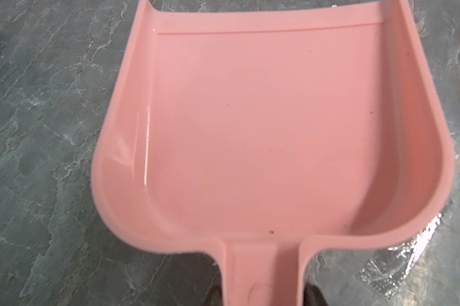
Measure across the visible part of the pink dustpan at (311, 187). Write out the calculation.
Actual size ≈ 12.8 cm
Endpoints: (94, 199), (452, 180)
Size in pixels = √((452 - 94)² + (199 - 180)²) = 359 px
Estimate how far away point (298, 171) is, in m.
0.132
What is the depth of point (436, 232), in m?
0.162
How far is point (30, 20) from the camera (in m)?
0.231
